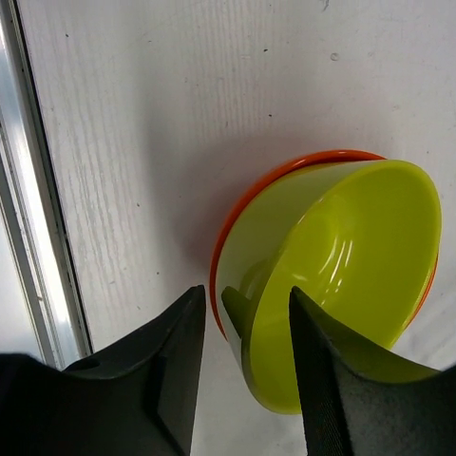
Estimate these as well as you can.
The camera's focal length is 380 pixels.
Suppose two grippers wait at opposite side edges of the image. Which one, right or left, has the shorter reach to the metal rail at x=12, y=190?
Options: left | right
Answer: left
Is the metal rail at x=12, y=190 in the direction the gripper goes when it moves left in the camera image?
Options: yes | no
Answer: yes
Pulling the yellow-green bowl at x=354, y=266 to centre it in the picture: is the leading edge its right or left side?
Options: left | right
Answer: left
